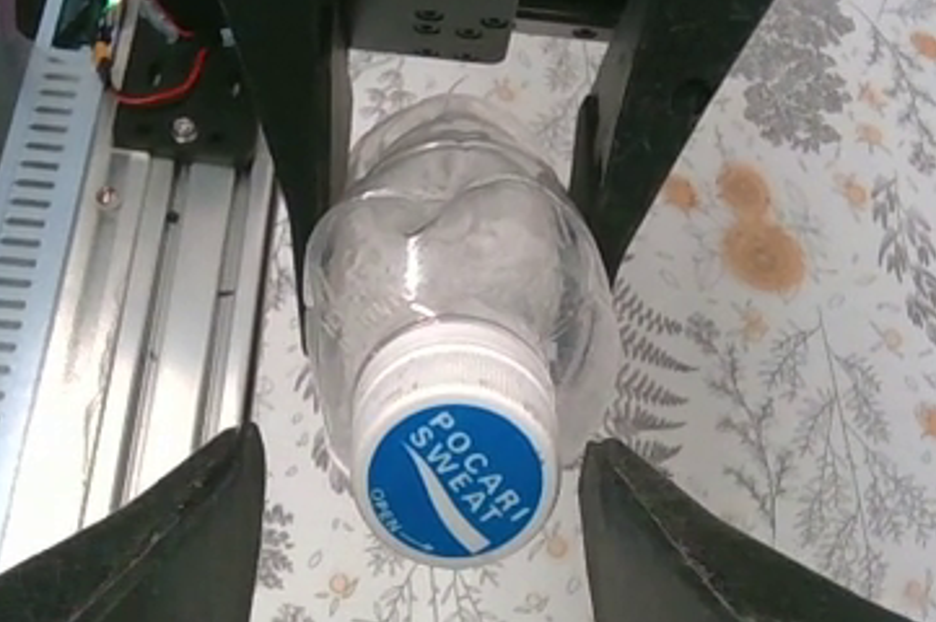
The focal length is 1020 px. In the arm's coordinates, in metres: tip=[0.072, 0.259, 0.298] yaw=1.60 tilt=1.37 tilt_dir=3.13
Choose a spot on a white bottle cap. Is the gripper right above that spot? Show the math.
White bottle cap: at (455, 397)
Where the gripper would land: (421, 458)
Error right in the picture ≈ 0.004 m
Error up in the picture ≈ 0.007 m
Picture right, in the arm's axes = (cos(yaw), sin(yaw)) = (cos(1.60), sin(1.60)) = (-0.029, 1.000)
Picture up, in the arm's axes = (-sin(yaw), cos(yaw)) = (-1.000, -0.029)
Move = error right · picture right + error up · picture up = 0.004 · (-0.029, 1.000) + 0.007 · (-1.000, -0.029) = (-0.007, 0.004) m
Target = tip + move = (0.072, 0.259) + (-0.007, 0.004) = (0.065, 0.263) m
Length of the move = √((-0.007)² + 0.004²) = 0.008 m
Lined up (within 0.02 m)? 0.008 < 0.02, so yes
